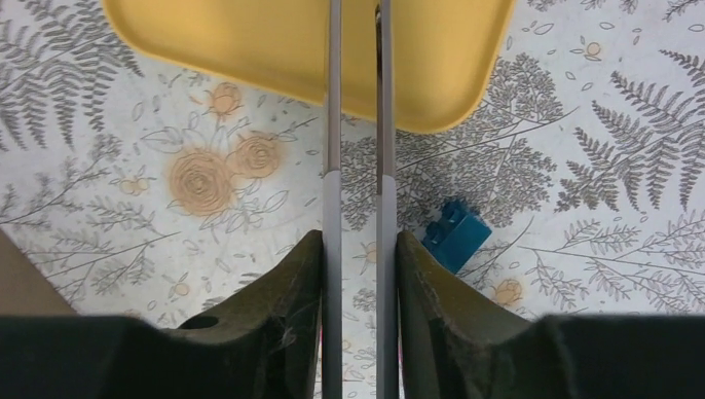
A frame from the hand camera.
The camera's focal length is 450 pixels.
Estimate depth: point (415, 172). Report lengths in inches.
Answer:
10.9 in.
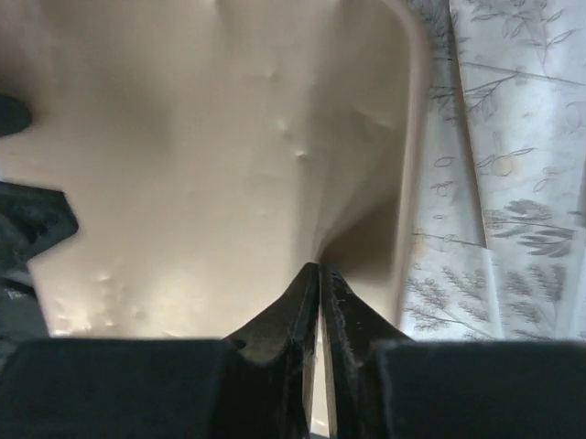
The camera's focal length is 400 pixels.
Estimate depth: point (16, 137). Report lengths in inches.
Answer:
7.2 in.
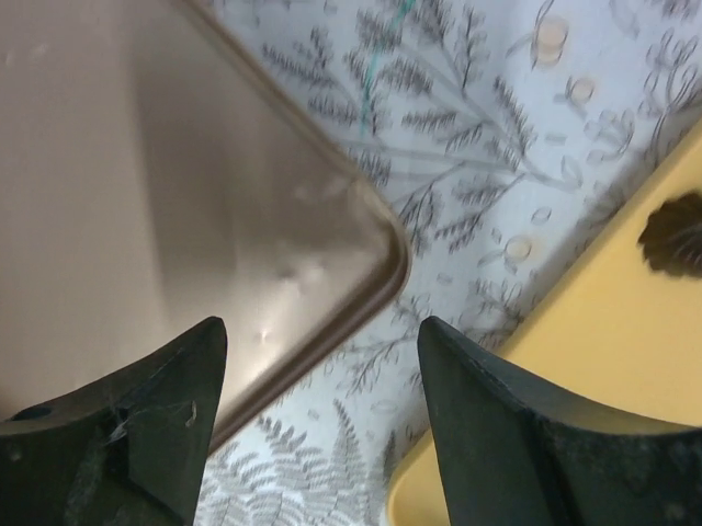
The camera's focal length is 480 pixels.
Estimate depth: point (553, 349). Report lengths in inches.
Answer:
7.1 in.
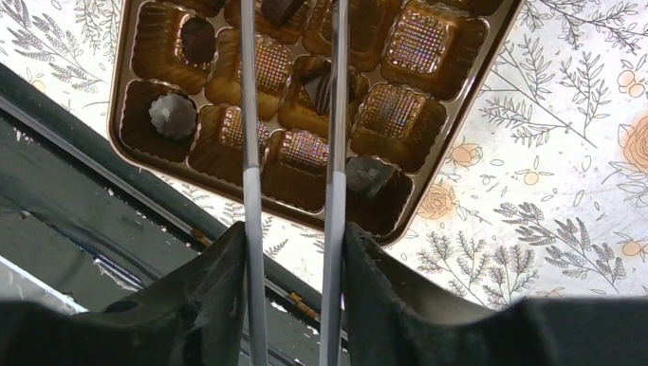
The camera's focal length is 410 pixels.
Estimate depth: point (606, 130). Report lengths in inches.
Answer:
10.4 in.
